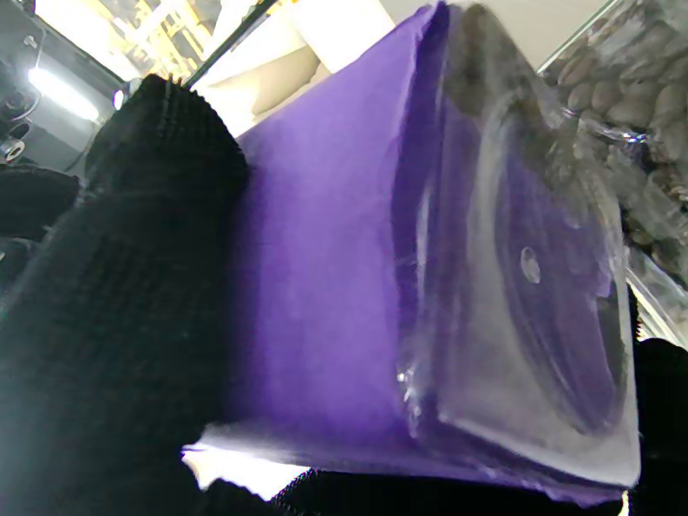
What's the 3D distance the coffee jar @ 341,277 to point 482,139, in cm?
2.7
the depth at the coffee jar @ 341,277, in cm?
6.0
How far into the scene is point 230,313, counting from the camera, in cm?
6.9
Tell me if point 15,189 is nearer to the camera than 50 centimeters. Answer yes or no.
yes
